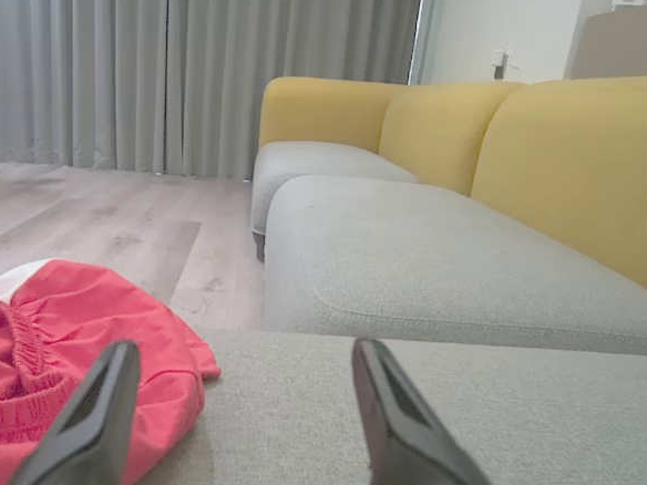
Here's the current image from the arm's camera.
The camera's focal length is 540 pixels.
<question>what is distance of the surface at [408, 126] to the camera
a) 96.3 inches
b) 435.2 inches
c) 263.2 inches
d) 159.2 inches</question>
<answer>a) 96.3 inches</answer>
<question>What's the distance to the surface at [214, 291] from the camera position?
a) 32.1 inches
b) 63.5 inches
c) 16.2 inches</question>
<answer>b) 63.5 inches</answer>
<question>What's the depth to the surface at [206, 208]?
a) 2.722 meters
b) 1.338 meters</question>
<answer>a) 2.722 meters</answer>
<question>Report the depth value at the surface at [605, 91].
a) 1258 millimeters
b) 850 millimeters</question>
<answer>a) 1258 millimeters</answer>
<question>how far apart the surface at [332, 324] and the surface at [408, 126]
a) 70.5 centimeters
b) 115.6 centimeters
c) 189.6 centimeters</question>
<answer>c) 189.6 centimeters</answer>
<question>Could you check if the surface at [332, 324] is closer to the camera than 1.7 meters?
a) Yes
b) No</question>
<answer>a) Yes</answer>
